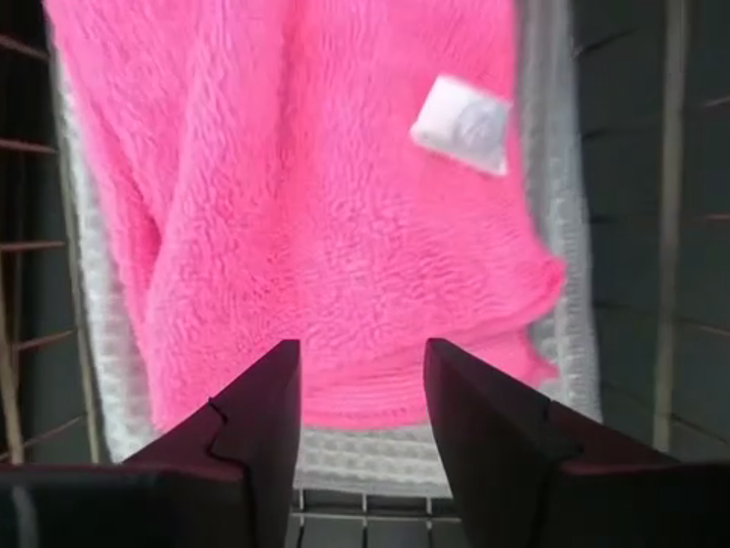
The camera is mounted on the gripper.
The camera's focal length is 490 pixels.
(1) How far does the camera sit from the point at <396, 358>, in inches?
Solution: 6.2 inches
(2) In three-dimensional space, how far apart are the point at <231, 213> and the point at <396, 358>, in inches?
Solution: 2.7 inches
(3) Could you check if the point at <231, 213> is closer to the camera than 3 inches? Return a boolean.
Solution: false
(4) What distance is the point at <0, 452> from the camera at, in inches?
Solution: 7.9 inches
